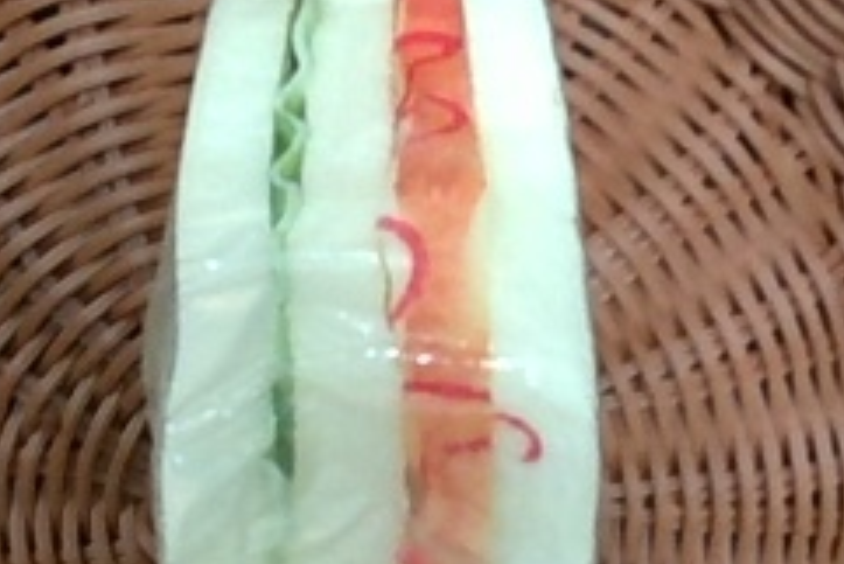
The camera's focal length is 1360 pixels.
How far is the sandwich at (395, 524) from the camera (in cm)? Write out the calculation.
True size ≈ 4.6 cm
Edge pixels: (159, 530), (597, 520)
Size in pixels = √((597 − 159)² + (530 − 520)²) = 438 px
Depth = focal length × true size ÷ size in pixels = 1360 × 4.6 ÷ 438 = 14.3 cm
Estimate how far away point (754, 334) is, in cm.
23.1
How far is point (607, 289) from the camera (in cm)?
23.0
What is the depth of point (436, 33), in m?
0.167
